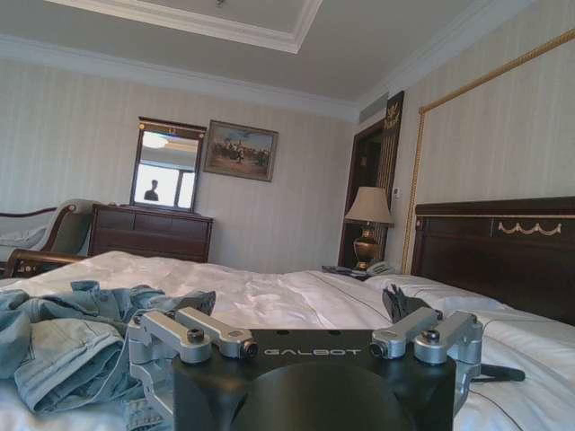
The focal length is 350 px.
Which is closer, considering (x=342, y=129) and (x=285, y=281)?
(x=285, y=281)

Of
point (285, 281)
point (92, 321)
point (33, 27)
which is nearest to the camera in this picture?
point (92, 321)

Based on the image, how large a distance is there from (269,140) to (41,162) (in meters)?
2.508

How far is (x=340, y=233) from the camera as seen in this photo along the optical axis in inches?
171.90

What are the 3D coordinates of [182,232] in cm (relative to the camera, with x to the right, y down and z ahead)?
(-102.0, 15.1, 357.0)

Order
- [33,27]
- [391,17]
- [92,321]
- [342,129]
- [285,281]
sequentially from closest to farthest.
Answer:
[92,321] → [285,281] → [391,17] → [33,27] → [342,129]

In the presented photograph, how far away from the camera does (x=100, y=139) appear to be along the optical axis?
3.867 metres

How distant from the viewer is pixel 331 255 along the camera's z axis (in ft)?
14.278

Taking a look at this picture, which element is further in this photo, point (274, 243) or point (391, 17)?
point (274, 243)

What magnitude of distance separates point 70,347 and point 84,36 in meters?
3.823

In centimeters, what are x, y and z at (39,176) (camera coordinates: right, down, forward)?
(-262.6, -44.0, 376.3)

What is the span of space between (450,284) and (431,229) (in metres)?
0.419

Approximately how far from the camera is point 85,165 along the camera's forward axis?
3844mm

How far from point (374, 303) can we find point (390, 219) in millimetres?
1744

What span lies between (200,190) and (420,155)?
7.907 ft

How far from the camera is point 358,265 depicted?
3048 mm

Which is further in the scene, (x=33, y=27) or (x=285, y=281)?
(x=33, y=27)

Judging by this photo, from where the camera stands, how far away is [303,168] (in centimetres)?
428.2

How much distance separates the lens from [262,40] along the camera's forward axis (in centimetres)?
318.1

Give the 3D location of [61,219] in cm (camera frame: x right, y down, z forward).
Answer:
(-198.5, 2.1, 312.4)

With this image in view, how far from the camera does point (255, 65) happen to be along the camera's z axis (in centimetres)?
365.0

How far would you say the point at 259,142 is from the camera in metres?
4.176

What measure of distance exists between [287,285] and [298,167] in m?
2.614
